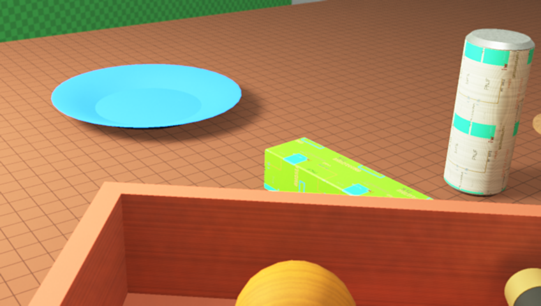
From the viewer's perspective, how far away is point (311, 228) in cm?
40.0

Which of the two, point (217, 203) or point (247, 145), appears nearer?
point (217, 203)

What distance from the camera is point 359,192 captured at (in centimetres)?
49.0

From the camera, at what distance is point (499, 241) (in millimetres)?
397

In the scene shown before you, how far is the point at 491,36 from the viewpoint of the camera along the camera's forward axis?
530 mm

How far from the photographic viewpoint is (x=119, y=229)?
398 millimetres

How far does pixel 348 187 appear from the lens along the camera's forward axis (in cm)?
49.6

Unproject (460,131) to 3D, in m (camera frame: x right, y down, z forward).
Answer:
(0.158, -0.018, 0.554)

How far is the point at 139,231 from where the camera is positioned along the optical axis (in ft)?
1.336

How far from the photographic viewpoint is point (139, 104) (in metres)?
0.731

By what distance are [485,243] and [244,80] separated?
48.4 centimetres

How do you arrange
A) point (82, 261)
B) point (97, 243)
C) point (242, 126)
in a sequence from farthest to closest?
point (242, 126), point (97, 243), point (82, 261)

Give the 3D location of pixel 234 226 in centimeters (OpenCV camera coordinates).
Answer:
(-2.2, 4.4, 40.2)

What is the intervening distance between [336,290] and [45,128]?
0.435 meters

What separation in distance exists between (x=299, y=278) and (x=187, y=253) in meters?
0.102

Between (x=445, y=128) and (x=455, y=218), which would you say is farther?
(x=445, y=128)

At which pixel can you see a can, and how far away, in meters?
(487, 111), 0.533 meters

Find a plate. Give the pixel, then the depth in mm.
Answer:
[146, 95], 757 mm

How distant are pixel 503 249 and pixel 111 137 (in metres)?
0.400
